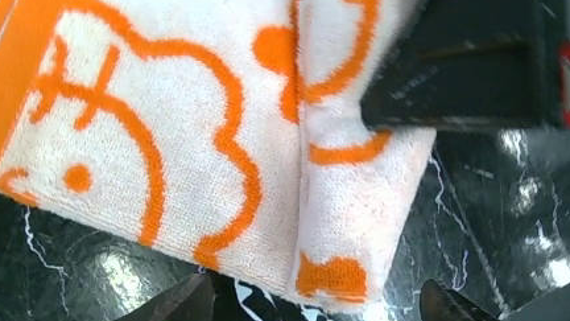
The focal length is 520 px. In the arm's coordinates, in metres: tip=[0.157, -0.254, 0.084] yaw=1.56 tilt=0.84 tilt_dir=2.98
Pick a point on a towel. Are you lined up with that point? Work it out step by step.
Towel: pixel (157, 89)
Where the gripper would land if lowered straight down: (296, 275)
Error right in the picture ~ -0.053 m
Error up in the picture ~ 0.070 m
Picture right, in the arm's axes = (cos(yaw), sin(yaw)) = (cos(1.56), sin(1.56)) = (0.011, 1.000)
Picture up, in the arm's axes = (-sin(yaw), cos(yaw)) = (-1.000, 0.011)
Move = error right * picture right + error up * picture up = -0.053 * (0.011, 1.000) + 0.070 * (-1.000, 0.011) = (-0.071, -0.052) m
Target = tip + move = (0.157, -0.254) + (-0.071, -0.052) = (0.086, -0.306) m
Length of the move = sqrt((-0.071)**2 + (-0.052)**2) = 0.088 m
Lined up (within 0.02 m)? 0.088 >= 0.02, so no
